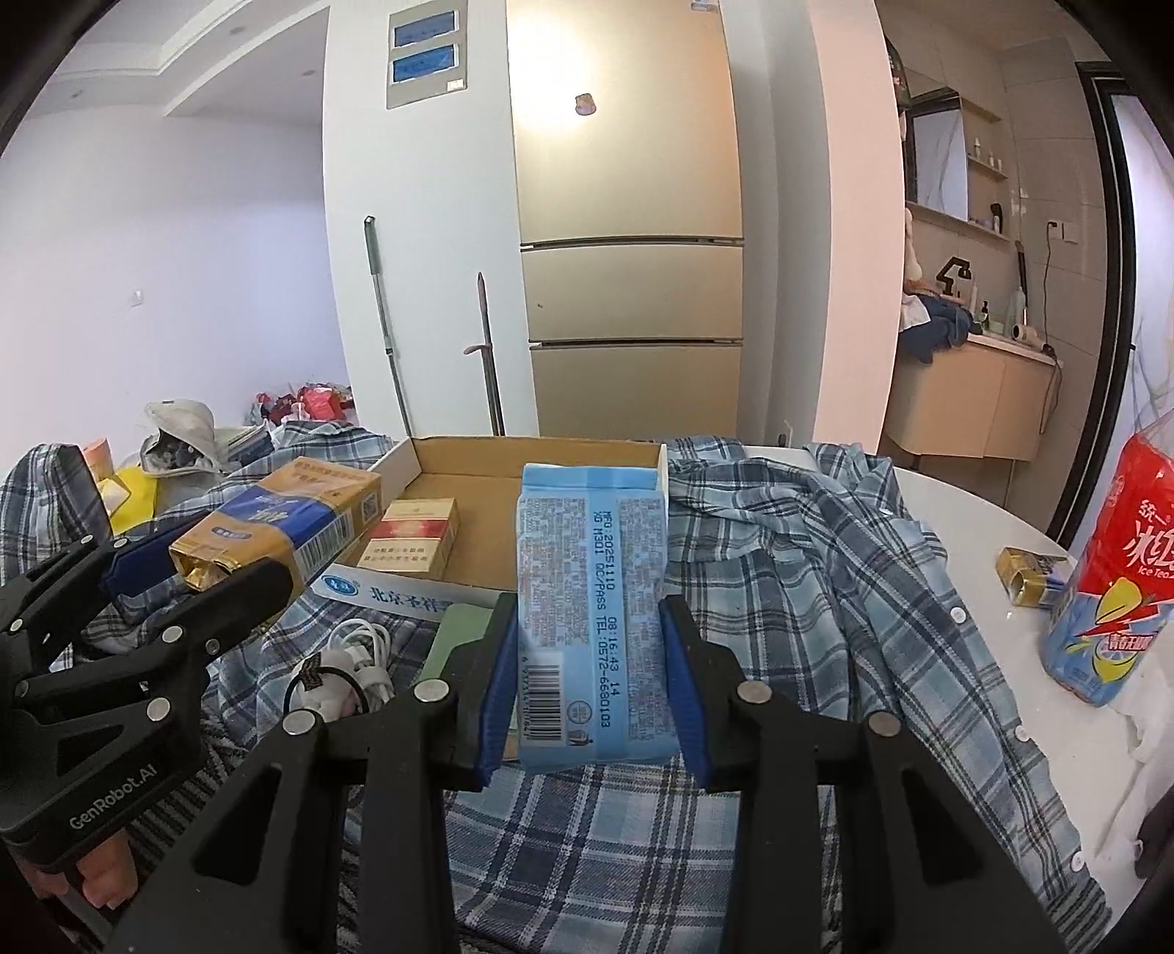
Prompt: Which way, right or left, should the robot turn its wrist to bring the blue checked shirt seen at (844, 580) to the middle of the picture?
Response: Right.

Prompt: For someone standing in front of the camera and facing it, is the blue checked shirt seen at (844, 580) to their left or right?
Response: Left.

